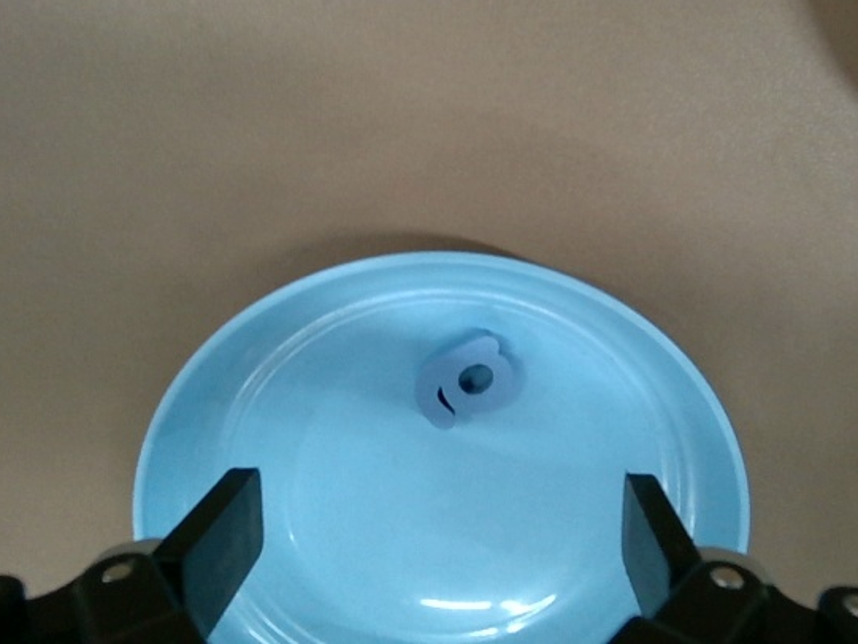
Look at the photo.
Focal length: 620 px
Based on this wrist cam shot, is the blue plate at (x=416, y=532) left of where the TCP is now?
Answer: Yes
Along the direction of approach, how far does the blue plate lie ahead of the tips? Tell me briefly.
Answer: Close to 5.4 cm.
